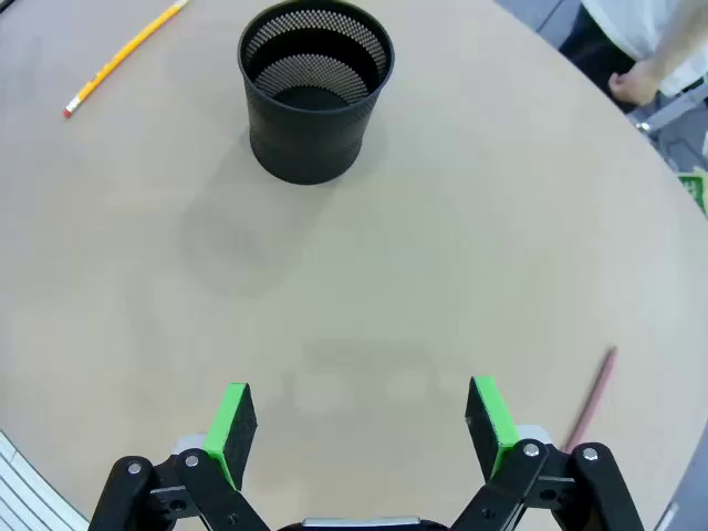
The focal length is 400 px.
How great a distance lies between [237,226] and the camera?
266 mm

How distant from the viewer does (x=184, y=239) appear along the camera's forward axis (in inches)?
10.18

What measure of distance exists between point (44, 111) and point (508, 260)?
0.409m

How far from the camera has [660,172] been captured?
0.340 meters

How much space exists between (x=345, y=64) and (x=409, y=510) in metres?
0.313

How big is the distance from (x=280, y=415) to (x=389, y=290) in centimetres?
11.3

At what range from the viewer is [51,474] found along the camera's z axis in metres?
0.215

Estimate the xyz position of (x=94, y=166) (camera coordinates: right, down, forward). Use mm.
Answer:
(-198, -83, 254)

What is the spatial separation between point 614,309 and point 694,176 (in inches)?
51.85

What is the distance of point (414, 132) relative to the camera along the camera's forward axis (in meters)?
0.296

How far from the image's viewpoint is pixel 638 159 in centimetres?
33.5

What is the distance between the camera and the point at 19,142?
0.244 m

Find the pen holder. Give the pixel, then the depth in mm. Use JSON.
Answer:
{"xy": [316, 94], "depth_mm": 282}

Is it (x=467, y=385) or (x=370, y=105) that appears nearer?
(x=370, y=105)

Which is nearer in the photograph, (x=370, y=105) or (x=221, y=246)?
(x=370, y=105)

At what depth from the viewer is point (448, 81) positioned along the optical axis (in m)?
0.309

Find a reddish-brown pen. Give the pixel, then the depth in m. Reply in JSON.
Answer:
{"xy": [593, 395], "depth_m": 0.287}

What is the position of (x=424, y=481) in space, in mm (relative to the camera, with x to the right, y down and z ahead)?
(50, 148, 259)
